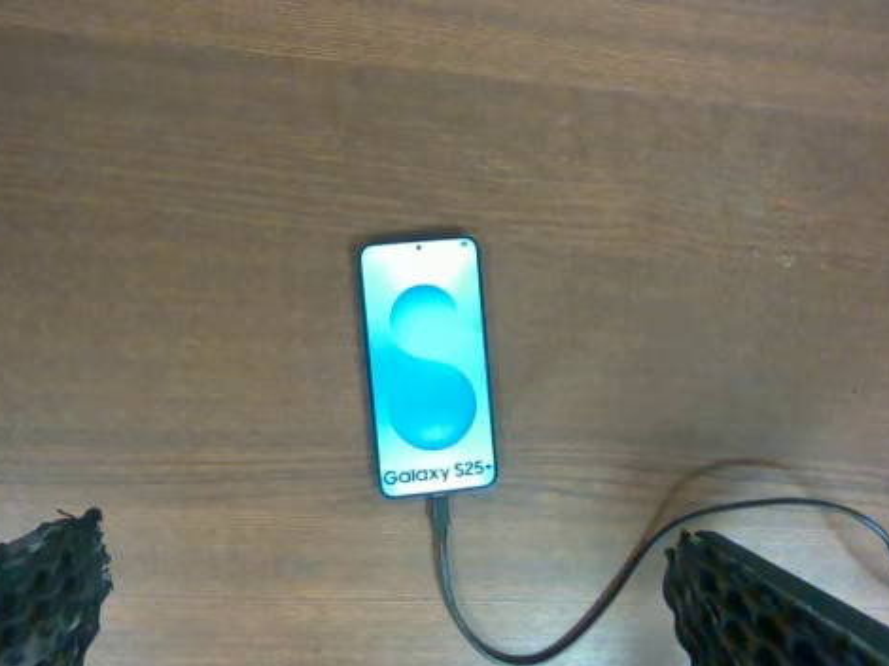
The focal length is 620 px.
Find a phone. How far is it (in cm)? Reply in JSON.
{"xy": [420, 275], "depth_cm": 38.1}
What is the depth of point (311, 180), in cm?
37.9
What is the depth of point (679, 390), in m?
0.41
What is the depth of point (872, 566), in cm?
43.4
